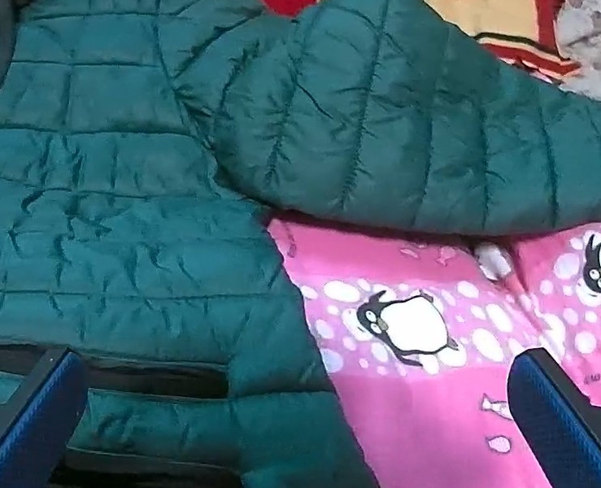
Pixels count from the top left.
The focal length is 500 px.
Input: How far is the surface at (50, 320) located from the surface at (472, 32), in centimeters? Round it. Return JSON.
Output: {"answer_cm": 41}
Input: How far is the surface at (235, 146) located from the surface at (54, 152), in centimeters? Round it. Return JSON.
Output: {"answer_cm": 11}
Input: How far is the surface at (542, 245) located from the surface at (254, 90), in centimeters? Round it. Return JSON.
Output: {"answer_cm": 21}
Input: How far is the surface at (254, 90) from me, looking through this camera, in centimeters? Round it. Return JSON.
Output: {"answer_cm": 30}
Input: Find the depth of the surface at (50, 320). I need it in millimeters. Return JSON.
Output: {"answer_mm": 180}
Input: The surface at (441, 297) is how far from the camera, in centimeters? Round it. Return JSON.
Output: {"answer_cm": 28}
